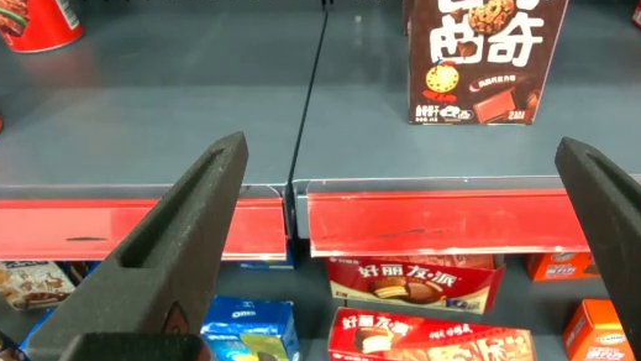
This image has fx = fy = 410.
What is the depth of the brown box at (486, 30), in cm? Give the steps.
Real size ≈ 9.1 cm
Edges: (410, 30), (558, 30)
Size in pixels = 558 - 410 = 148 px
Depth = focal length × real size / size in pixels = 410 × 9.1 / 148 = 25.2 cm
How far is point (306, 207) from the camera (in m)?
0.250
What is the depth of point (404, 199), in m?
0.247
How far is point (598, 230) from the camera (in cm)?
10.2
